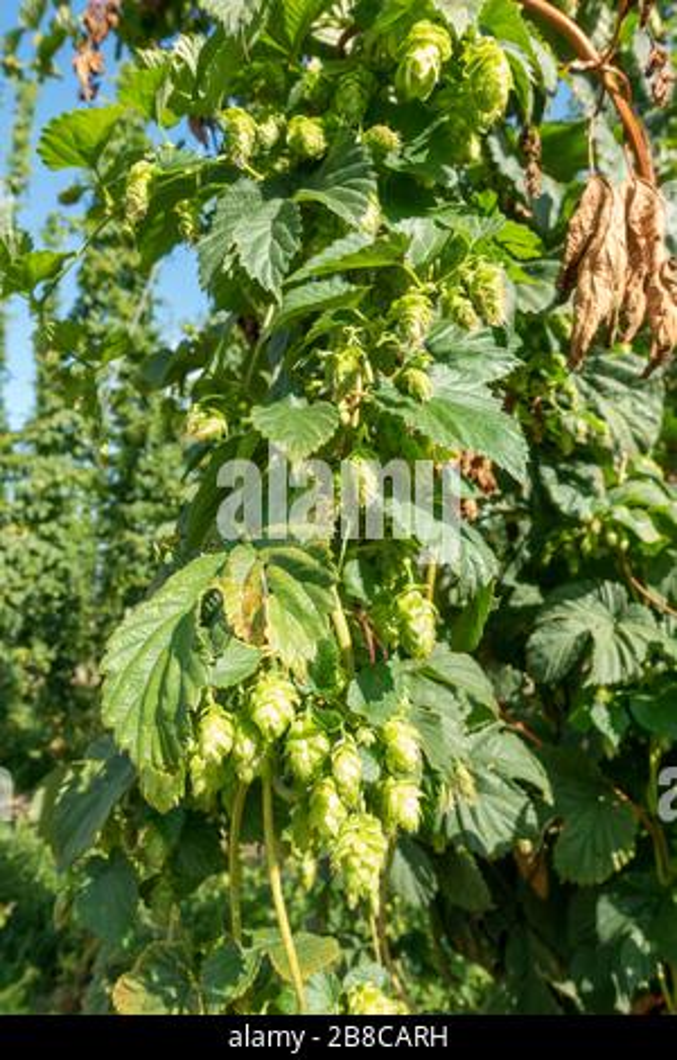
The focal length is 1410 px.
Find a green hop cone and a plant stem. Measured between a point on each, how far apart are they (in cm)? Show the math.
Green hop cone: at (359, 858), depth: about 68.9 cm
Plant stem: at (278, 889), depth: about 73.6 cm
Offset in the image plane: about 5.0 cm
Depth offset = 73.6 - 68.9 = 4.7 cm
Total distance = sqrt(offset in the image plane^2 + depth offset^2) = sqrt(5.0^2 + 4.7^2) = 6.9 cm
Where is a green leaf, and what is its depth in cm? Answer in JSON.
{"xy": [159, 679], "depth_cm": 70.7}
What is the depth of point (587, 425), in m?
1.083
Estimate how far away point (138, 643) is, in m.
0.723
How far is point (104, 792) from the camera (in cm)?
85.3
